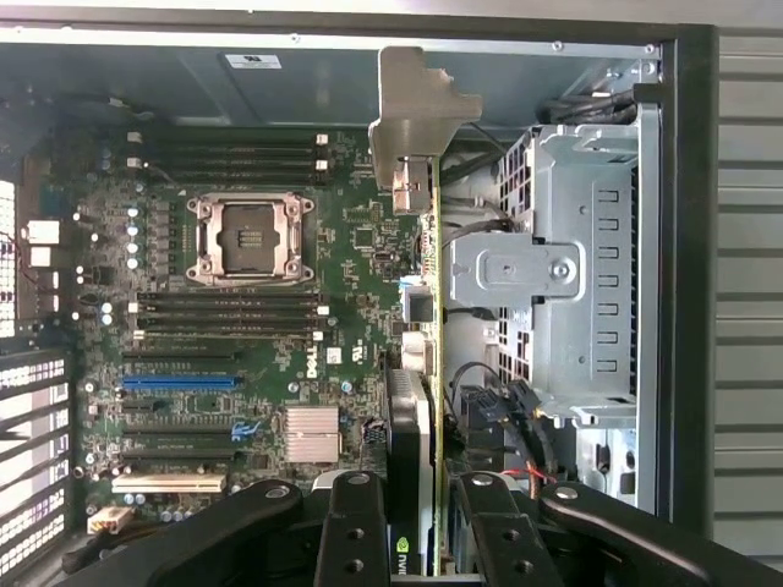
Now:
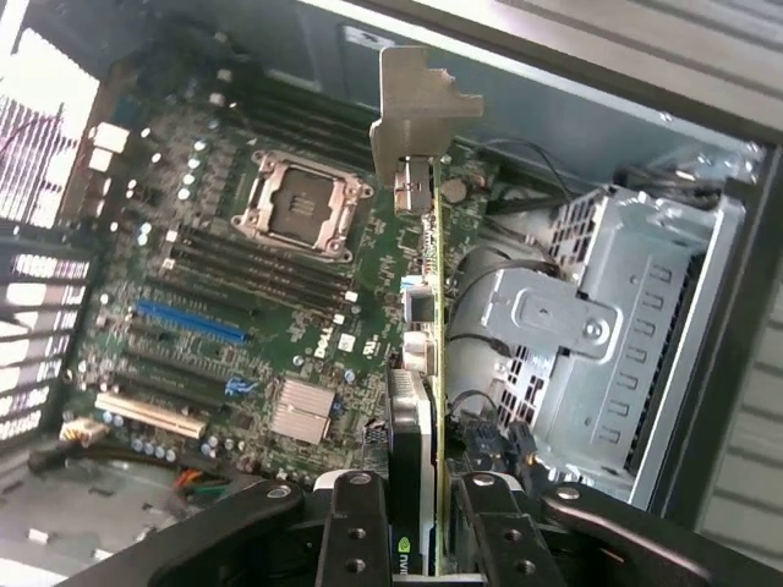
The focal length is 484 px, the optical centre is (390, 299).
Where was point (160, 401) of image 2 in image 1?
[174, 468]
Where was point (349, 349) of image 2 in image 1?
[338, 361]
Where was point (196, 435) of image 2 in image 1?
[218, 489]
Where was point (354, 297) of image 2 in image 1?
[326, 310]
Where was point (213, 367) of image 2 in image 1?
[214, 419]
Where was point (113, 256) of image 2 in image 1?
[84, 344]
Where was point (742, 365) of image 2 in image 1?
[704, 259]
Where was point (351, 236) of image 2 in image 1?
[306, 253]
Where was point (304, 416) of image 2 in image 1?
[315, 438]
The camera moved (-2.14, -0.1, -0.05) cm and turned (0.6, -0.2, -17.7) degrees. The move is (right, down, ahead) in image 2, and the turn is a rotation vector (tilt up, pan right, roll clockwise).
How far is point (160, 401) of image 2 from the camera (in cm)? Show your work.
In image 1: (174, 468)
Lens distortion: small
With the camera's turn undone = (174, 468) rotated by (-0.6, 0.2, 17.7) degrees = (133, 400)
Disparity in x = 133 - 160 = -27 px
Pixels from centre = 133 - 390 = -257 px
Depth = (focal length × move right - pixels from centre × move ahead) / disparity = (484 × (-2.14) - (-257) × (-0.05)) / (-27) = (-1035.76 - 12.85) / (-27) = -1048.61 / (-27) = 38.8 cm
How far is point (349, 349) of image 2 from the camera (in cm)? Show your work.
In image 1: (338, 361)
Lens distortion: small
With the camera's turn undone = (338, 361) rotated by (-0.6, 0.2, 17.7) degrees = (322, 348)
Disparity in x = 322 - 349 = -27 px
Pixels from centre = 322 - 390 = -68 px
Depth = (focal length × move right - pixels from centre × move ahead) / disparity = (484 × (-2.14) - (-68) × (-0.05)) / (-27) = (-1035.76 - 3.4) / (-27) = -1039.16 / (-27) = 38.5 cm
